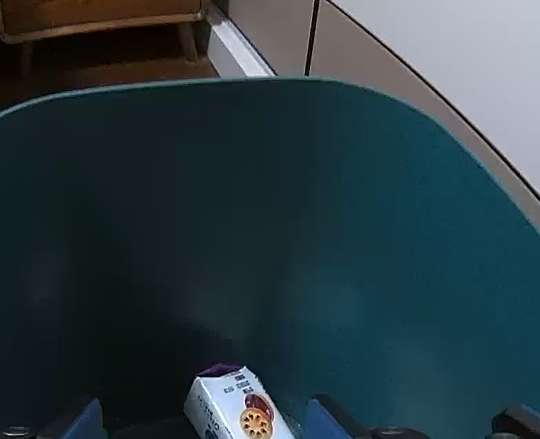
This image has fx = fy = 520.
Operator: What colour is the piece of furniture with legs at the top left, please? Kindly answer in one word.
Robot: Brown
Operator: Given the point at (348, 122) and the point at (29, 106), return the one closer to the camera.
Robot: The point at (29, 106)
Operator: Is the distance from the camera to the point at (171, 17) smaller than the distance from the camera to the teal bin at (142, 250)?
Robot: No
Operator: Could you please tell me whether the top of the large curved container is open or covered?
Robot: Open at the top
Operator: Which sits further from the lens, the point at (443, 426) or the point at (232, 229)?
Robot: The point at (232, 229)
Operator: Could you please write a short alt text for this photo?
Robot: A small printed carton sits near the bottom of a dark teal, curved-walled container, with furniture visible beyond the rim.
